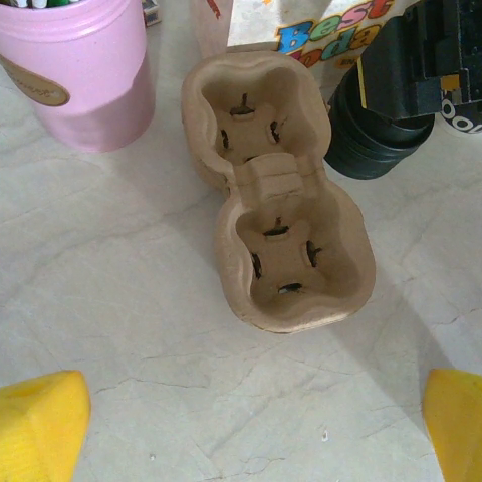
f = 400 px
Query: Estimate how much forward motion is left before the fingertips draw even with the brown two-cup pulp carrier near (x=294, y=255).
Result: about 21.2 centimetres
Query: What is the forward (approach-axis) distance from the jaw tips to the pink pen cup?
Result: about 20.2 centimetres
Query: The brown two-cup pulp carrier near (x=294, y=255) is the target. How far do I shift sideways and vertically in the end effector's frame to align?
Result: 3.4 centimetres right; 7.6 centimetres down
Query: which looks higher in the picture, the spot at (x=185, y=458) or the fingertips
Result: the fingertips
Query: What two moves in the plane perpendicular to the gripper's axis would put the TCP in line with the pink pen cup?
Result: 11.1 centimetres left; 6.9 centimetres up
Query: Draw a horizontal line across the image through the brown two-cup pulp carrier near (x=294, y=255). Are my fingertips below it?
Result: yes
